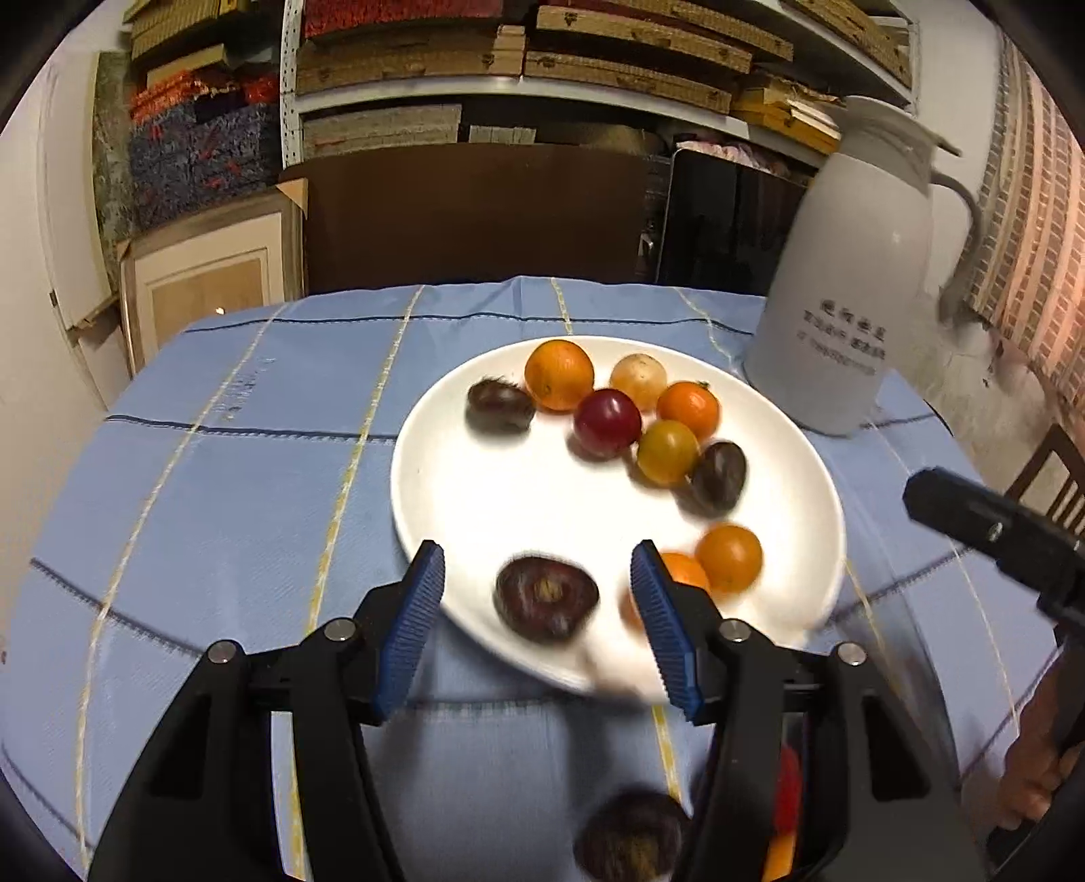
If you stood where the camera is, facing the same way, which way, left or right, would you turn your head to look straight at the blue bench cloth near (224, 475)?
left
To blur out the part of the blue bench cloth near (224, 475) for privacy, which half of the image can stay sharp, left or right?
right
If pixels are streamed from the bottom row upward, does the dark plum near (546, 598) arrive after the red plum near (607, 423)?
no
